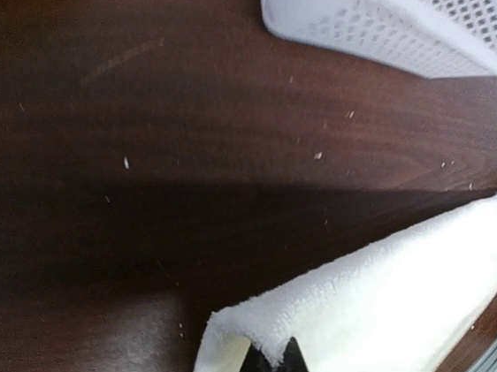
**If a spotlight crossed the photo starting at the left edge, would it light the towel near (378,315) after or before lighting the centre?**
after

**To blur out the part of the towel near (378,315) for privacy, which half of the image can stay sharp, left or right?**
left

